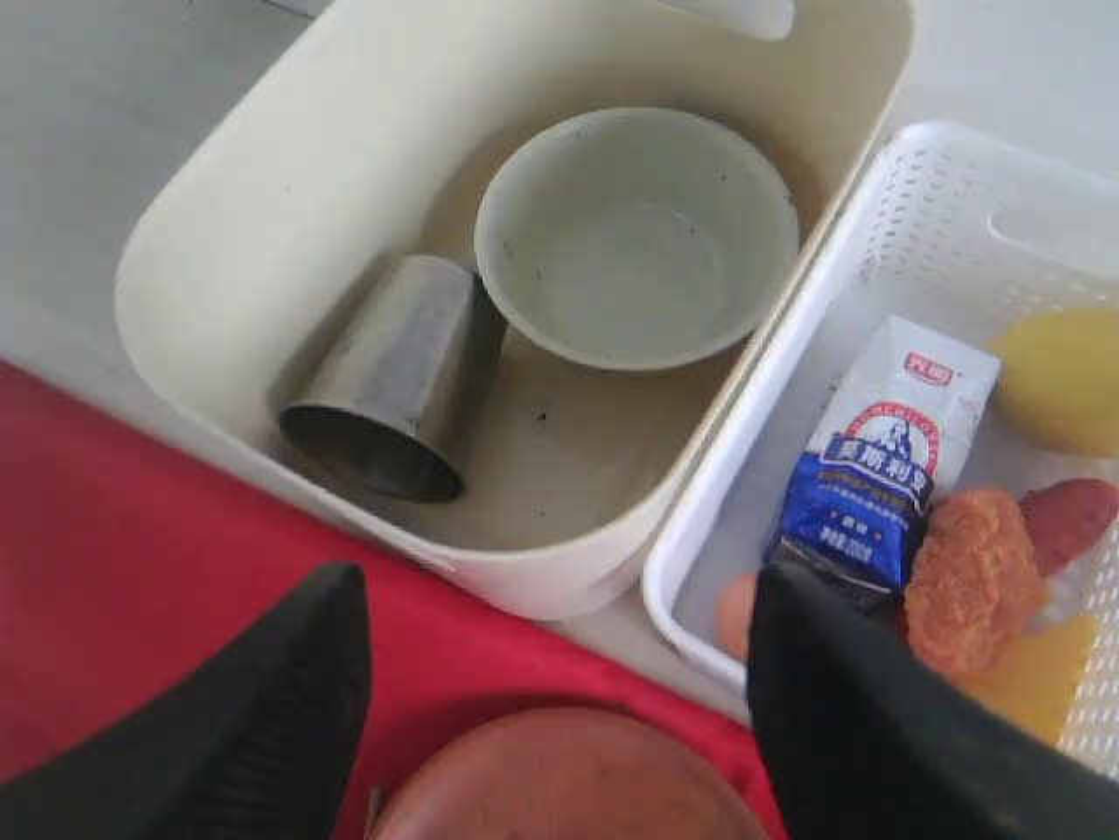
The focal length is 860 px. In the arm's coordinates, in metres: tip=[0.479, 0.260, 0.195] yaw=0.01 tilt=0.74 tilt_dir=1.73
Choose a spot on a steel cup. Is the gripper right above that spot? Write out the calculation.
Steel cup: at (394, 375)
Going straight down, the gripper lands at: (620, 688)
Gap right in the image ≈ -0.081 m
Gap up in the image ≈ 0.106 m
Image right, in the arm's axes = (cos(yaw), sin(yaw)) = (cos(0.01), sin(0.01)) = (1.000, 0.010)
Image up, in the arm's axes = (-sin(yaw), cos(yaw)) = (-0.010, 1.000)
Move = gap right × image right + gap up × image up = -0.081 × (1.000, 0.010) + 0.106 × (-0.010, 1.000) = (-0.082, 0.105) m
New position = tip + move = (0.479, 0.260) + (-0.082, 0.105) = (0.397, 0.365) m
Length of the move = √((-0.082)² + 0.105²) = 0.133 m
Lined up (within 0.02 m)? 0.133 ≥ 0.02, so no
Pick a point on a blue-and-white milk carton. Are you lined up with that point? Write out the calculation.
Blue-and-white milk carton: at (882, 455)
Going straight down, the gripper lands at: (620, 688)
Gap right in the image ≈ 0.093 m
Gap up in the image ≈ 0.076 m
Image right, in the arm's axes = (cos(yaw), sin(yaw)) = (cos(0.01), sin(0.01)) = (1.000, 0.010)
Image up, in the arm's axes = (-sin(yaw), cos(yaw)) = (-0.010, 1.000)
Move = gap right × image right + gap up × image up = 0.093 × (1.000, 0.010) + 0.076 × (-0.010, 1.000) = (0.092, 0.077) m
New position = tip + move = (0.479, 0.260) + (0.092, 0.077) = (0.571, 0.337) m
Length of the move = √(0.092² + 0.077²) = 0.120 m
Lined up (within 0.02 m)? 0.120 ≥ 0.02, so no
